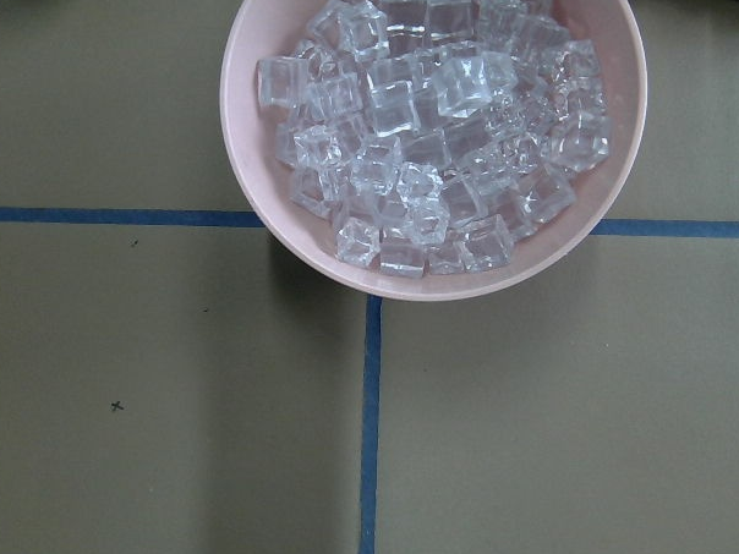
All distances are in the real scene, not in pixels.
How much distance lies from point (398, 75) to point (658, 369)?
239 millimetres

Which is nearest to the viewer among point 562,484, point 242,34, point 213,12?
point 242,34

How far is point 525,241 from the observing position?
0.990ft

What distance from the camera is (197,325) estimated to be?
372mm

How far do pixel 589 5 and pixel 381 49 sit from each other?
0.108 m

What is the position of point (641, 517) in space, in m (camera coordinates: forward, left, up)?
(0.349, -0.168, -0.149)

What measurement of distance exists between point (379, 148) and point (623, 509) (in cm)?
26.6

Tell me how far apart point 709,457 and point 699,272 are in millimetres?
115

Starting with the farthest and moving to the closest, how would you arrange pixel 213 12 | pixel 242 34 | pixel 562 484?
pixel 213 12 > pixel 562 484 > pixel 242 34

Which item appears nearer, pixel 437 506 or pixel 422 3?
pixel 422 3

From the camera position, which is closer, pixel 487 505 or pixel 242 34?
pixel 242 34

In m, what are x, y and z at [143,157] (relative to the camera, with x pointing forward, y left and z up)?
(0.379, 0.151, 0.080)

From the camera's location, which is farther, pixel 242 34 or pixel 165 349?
pixel 165 349

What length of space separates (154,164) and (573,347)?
29.8cm

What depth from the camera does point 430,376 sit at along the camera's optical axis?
1.182ft

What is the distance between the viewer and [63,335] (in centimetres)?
37.8

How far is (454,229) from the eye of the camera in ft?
1.002

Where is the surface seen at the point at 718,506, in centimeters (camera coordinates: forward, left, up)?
(34.6, -21.5, -14.2)

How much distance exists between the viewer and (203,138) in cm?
37.7

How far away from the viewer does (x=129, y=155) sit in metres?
0.380

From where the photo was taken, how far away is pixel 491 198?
0.303m

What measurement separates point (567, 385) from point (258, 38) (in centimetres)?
27.2

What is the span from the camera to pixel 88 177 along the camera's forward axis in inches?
15.00
